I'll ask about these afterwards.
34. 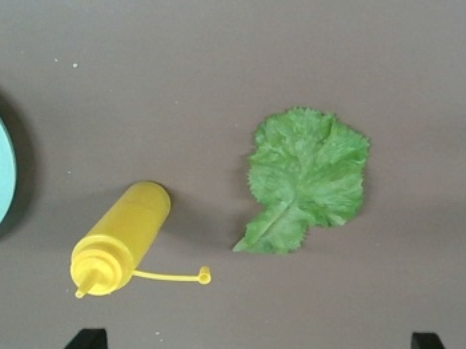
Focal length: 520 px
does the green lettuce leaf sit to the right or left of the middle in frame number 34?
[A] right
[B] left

A

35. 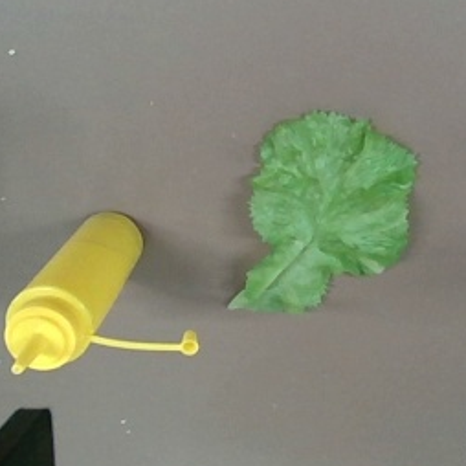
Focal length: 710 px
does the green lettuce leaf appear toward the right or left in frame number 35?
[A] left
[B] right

B

